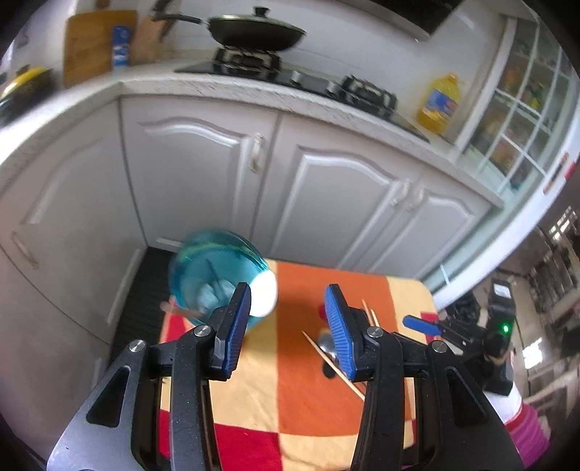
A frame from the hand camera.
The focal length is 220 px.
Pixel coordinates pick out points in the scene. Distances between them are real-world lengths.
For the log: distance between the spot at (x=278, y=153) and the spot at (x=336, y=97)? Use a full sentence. The real-world distance between the spot at (x=278, y=153) and the spot at (x=336, y=97) is approximately 21.3 centimetres.
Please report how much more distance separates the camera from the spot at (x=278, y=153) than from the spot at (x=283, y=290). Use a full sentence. The difference in camera distance, the spot at (x=278, y=153) minus the spot at (x=283, y=290), is 14.4 centimetres.
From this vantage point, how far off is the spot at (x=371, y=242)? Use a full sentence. In camera coordinates, the spot at (x=371, y=242) has a depth of 79.8 centimetres.
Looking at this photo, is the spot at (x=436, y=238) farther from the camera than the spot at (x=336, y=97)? Yes.
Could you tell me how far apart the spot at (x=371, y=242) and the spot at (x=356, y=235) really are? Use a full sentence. Between the spot at (x=371, y=242) and the spot at (x=356, y=235), the distance is 8.2 centimetres.
